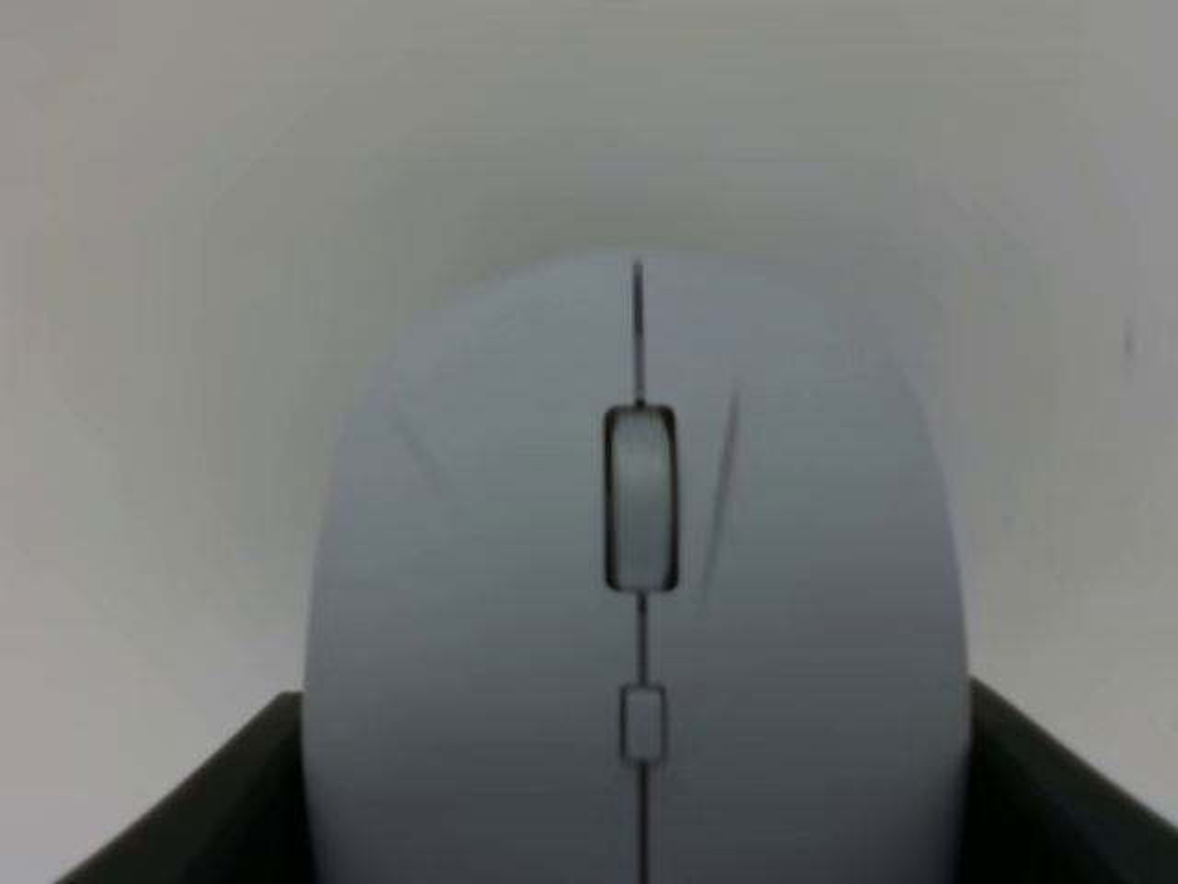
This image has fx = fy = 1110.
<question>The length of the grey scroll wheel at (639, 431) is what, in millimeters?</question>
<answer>I'd put the grey scroll wheel at (639, 431) at 16 mm.</answer>
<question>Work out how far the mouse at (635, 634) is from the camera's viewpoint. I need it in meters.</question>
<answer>About 0.097 m from the camera.</answer>
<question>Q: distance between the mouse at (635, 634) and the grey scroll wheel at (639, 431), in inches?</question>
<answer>Roughly 0.7 in.</answer>
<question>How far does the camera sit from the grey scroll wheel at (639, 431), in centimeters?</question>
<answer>Roughly 9.9 cm from the viewpoint.</answer>
